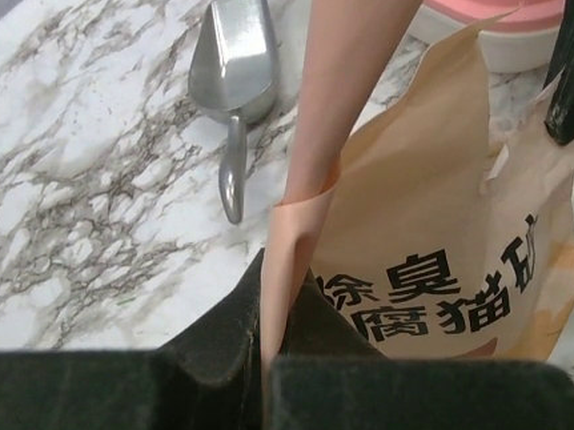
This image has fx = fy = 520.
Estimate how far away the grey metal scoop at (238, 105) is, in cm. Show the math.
Real size ≈ 6.1 cm
Edge pixels: (197, 105), (272, 105)
Apparent size = 272 - 197 = 75 px
Depth = focal length × real size / apparent size = 520 × 6.1 / 75 = 42.3 cm
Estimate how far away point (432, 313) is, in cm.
16.8
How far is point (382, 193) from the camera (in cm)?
13.4
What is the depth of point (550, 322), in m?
0.25
